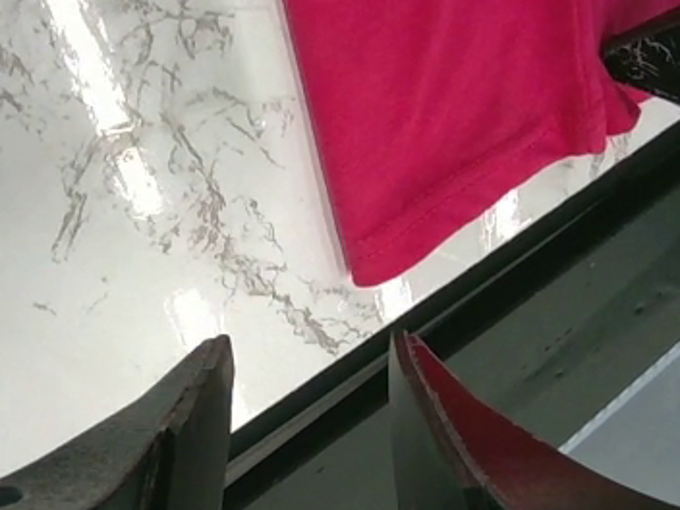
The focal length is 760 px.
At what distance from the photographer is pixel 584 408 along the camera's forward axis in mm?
400

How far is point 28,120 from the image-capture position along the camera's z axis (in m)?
0.168

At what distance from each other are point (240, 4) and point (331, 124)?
1.74 inches

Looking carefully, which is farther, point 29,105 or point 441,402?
point 29,105

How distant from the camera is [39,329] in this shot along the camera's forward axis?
19.1 centimetres

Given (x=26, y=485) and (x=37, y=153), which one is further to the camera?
(x=37, y=153)

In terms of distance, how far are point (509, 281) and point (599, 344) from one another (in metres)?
0.090

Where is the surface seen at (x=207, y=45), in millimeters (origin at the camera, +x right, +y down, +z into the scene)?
(-33, -52, 188)

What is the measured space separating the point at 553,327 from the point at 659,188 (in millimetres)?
87

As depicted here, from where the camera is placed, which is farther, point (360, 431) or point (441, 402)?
point (360, 431)

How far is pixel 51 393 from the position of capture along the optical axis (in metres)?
0.200

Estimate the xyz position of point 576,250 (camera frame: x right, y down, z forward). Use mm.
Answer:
(106, -2, 342)

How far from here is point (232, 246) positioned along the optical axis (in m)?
0.219

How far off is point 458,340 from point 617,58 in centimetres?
12.3

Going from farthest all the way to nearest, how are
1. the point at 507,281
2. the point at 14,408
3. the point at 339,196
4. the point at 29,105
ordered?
the point at 507,281 > the point at 339,196 > the point at 14,408 > the point at 29,105

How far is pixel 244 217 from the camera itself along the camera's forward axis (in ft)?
0.712

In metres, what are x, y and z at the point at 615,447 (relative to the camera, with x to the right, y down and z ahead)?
(0.162, 0.113, 0.450)

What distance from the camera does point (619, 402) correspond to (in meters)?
0.424

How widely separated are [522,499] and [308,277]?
0.173 meters

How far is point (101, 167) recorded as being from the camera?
0.184 m

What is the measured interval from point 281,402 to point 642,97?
0.184 metres

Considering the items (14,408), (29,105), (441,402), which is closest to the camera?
(441,402)

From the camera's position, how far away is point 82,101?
0.174 metres
